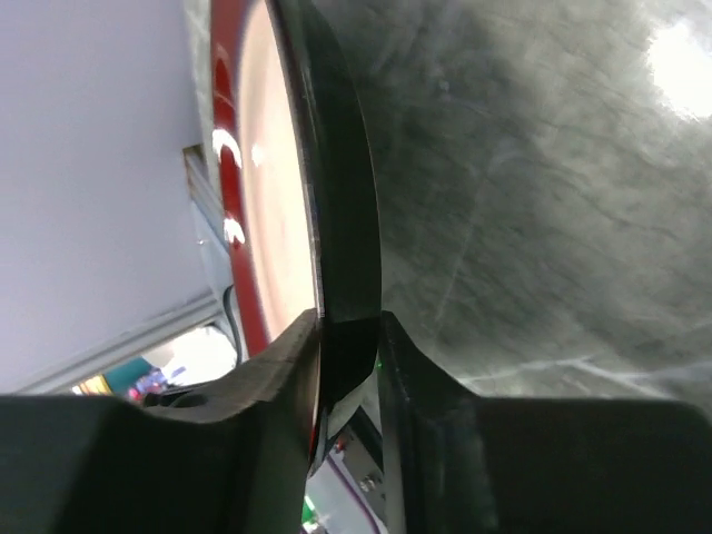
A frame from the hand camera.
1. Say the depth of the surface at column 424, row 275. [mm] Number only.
204
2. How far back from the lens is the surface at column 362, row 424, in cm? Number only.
35.2
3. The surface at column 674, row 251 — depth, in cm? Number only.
10.9
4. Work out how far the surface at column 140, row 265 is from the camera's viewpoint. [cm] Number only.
56.5
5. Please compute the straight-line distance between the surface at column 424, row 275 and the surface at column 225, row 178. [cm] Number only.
14.5
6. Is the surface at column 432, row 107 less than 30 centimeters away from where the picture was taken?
Yes
